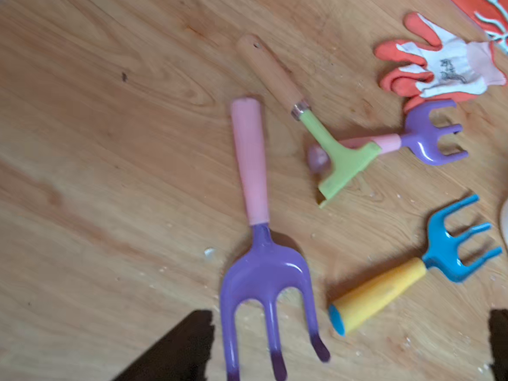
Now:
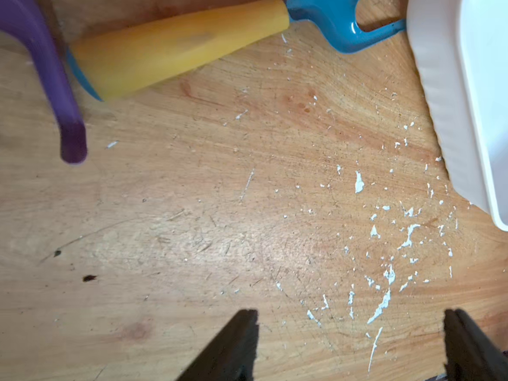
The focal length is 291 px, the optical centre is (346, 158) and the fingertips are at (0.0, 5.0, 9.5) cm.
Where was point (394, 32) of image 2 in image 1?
[483, 261]
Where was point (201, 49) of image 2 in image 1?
[388, 296]
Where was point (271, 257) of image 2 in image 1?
out of view
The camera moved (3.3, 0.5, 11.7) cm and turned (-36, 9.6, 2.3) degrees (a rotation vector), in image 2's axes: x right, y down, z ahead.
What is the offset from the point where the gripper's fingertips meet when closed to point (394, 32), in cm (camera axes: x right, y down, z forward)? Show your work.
Match in image 1: (483, 261)
Lens distortion: small, but non-square pixels can throw off triangulation
Estimated depth ≈ 22.4 cm
Right of the camera ≈ 3.6 cm
Down from the camera ≈ -9.1 cm
From the fingertips = (right, down, depth) - fingertips = (3.6, -9.1, 22.4) - (0.0, 5.0, 9.5) = (3.6, -14.1, 12.9) cm
Between the fingers? no
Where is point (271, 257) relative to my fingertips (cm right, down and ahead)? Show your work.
Match in image 1: out of view, so can't triangulate
Estimated depth ≈ 21.7 cm
Right of the camera ≈ -5.6 cm
Down from the camera ≈ 6.9 cm
From the fingertips = (right, down, depth) - fingertips = (-5.6, 6.9, 21.7) - (0.0, 5.0, 9.5) = (-5.6, 1.9, 12.2) cm
Between the fingers? no
